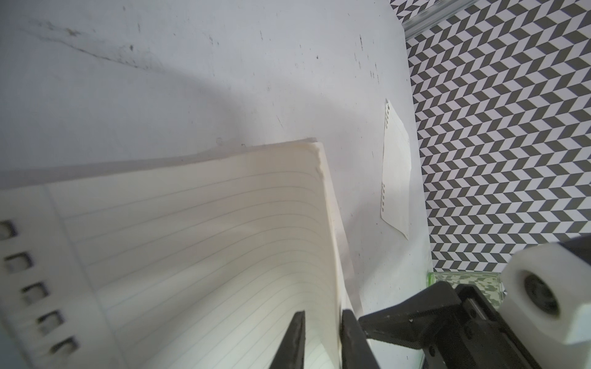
### What distance is there between pixel [226, 276] and pixel [180, 299], in metres?
0.024

### What's the z-distance of pixel [249, 213] from the camera, in metres?
0.127

### What depth would a depth sensor at the camera report for pixel [229, 103], in metres?
0.124

### Guess how far pixel [107, 199] is from the lens. Give it in metres.
0.077

### depth from camera for pixel [165, 351]
Give it in metres.
0.089

